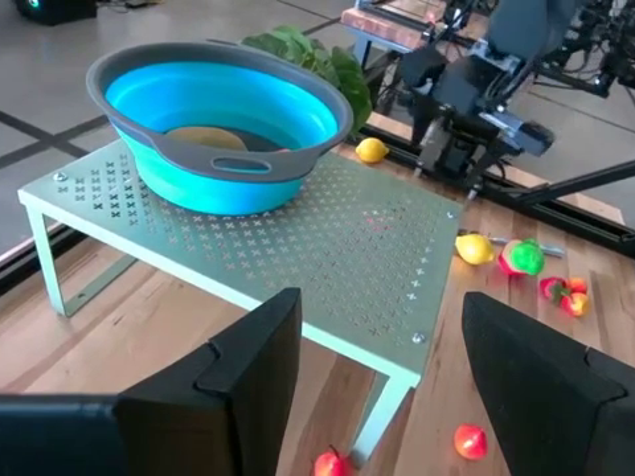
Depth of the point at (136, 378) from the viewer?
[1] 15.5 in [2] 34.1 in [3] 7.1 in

1

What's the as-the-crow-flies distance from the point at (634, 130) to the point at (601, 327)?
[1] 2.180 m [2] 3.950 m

2

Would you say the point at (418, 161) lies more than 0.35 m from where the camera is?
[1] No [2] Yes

2

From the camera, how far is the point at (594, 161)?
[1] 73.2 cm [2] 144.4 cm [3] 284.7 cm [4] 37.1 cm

3

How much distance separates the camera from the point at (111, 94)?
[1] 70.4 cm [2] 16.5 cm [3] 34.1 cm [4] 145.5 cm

3

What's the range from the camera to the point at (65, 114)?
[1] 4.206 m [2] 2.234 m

2

